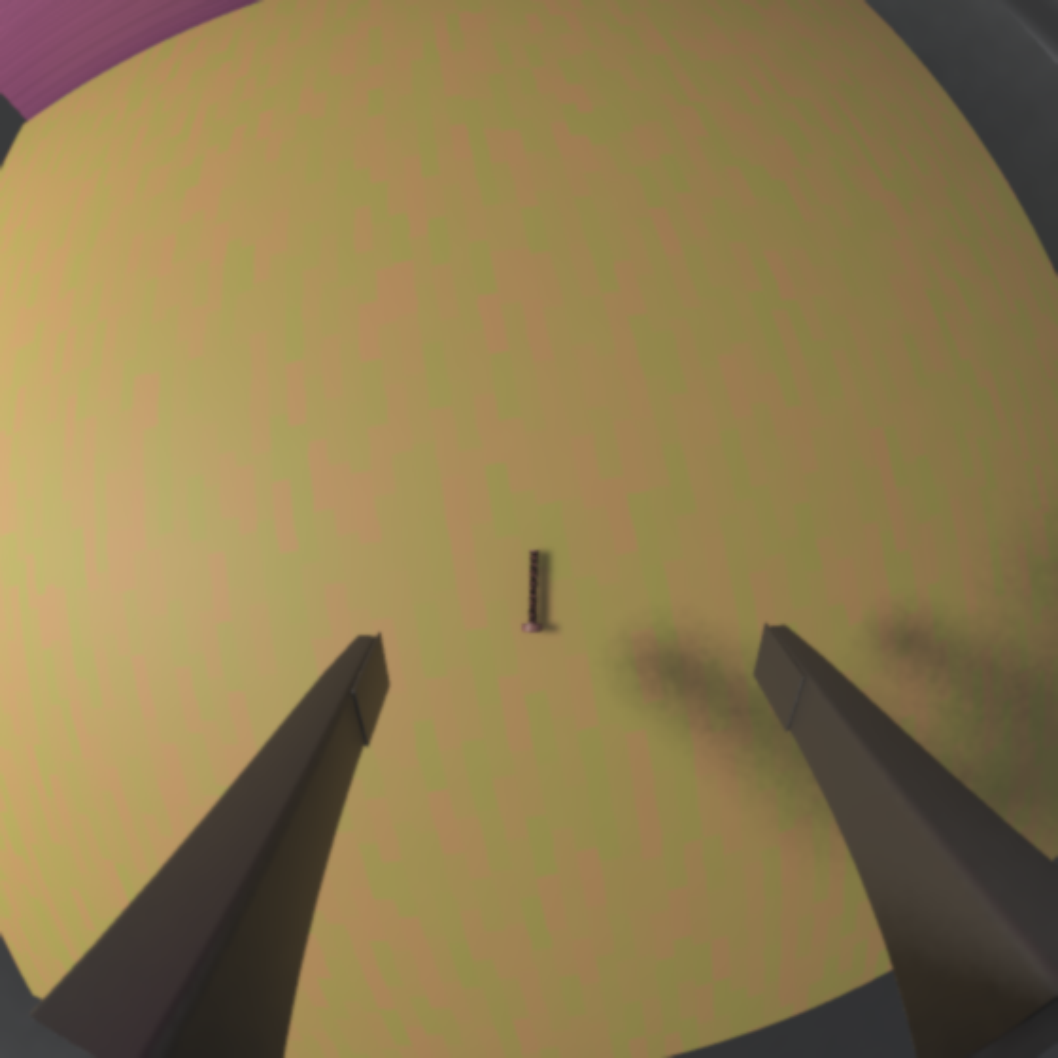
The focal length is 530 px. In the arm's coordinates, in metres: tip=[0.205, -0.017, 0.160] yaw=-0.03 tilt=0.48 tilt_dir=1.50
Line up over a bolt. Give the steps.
Bolt: at (531, 592)
Going straight down, the gripper lands at: (556, 635)
Error right in the picture ≈ -0.009 m
Error up in the picture ≈ 0.016 m
Picture right, in the arm's axes = (cos(yaw), sin(yaw)) = (cos(-0.03), sin(-0.03)) = (1.000, -0.030)
Picture up, in the arm's axes = (-sin(yaw), cos(yaw)) = (0.030, 1.000)
Move = error right * picture right + error up * picture up = -0.009 * (1.000, -0.030) + 0.016 * (0.030, 1.000) = (-0.009, 0.016) m
New position = tip + move = (0.205, -0.017) + (-0.009, 0.016) = (0.196, -0.001) m
Length of the move = sqrt((-0.009)^2 + 0.016^2) = 0.018 m
Lined up before the move (within 0.02 m)? 0.018 < 0.02, so yes
